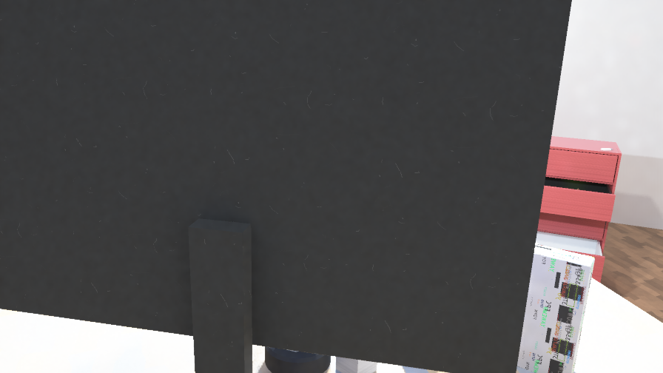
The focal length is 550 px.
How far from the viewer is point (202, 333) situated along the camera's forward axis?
566mm

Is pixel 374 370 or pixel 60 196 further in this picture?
pixel 374 370

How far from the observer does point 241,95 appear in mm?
514

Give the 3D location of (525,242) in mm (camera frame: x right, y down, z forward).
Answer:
(176, 51, 501)

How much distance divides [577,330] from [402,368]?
0.244m

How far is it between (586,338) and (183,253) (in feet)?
2.184

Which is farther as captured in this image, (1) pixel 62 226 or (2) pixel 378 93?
(1) pixel 62 226

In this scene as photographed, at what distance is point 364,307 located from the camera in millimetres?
552

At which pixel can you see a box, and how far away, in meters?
(555, 310), 0.757 meters

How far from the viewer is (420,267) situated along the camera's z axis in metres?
0.528

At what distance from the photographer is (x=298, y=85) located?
0.501 meters

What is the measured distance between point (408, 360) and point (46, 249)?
0.408m

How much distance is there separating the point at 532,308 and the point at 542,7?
46.9 cm

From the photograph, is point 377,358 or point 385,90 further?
point 377,358

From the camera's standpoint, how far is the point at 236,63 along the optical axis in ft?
1.662

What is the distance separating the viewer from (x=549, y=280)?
75.2 centimetres

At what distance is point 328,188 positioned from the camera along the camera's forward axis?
52.3 centimetres

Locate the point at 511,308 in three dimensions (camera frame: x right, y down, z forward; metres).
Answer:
(0.170, 0.116, 0.522)
